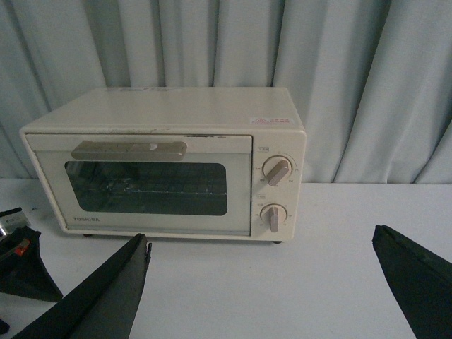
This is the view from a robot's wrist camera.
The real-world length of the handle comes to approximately 135 millimetres.
